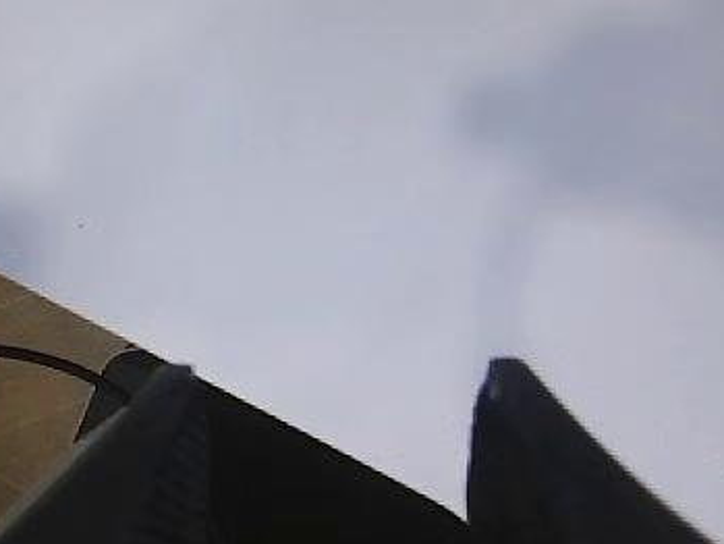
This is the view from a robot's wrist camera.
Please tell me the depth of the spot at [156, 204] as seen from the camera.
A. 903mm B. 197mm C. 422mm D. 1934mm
C
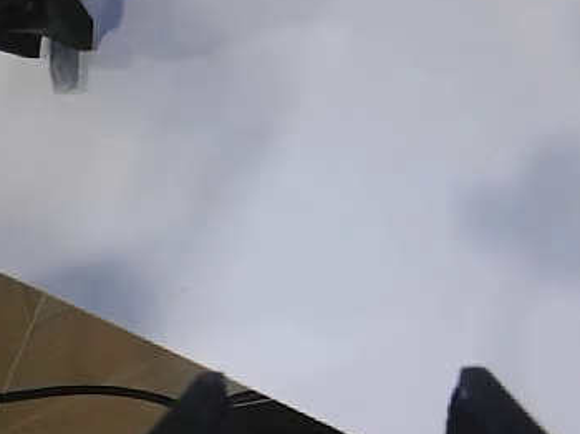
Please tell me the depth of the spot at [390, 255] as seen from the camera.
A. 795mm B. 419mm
B
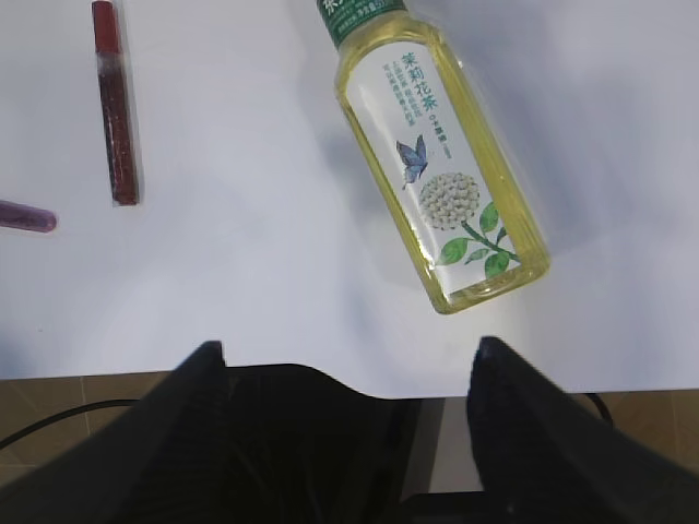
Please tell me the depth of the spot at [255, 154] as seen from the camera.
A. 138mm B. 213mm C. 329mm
C
